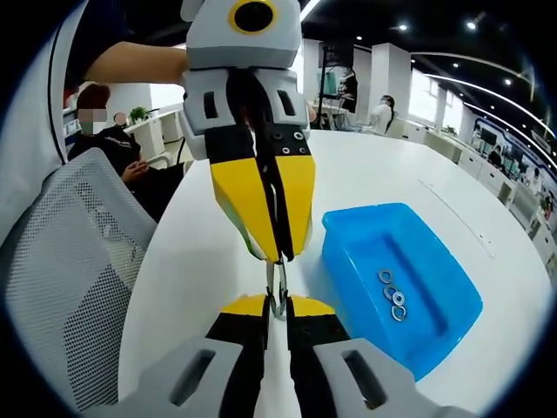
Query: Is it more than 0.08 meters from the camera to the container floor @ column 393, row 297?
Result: yes
